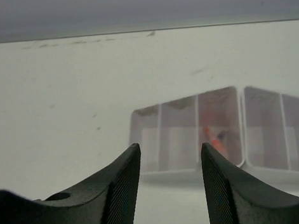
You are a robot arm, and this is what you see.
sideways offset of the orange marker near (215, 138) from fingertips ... 4.9 centimeters to the right
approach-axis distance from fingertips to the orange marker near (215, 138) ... 8.1 centimeters
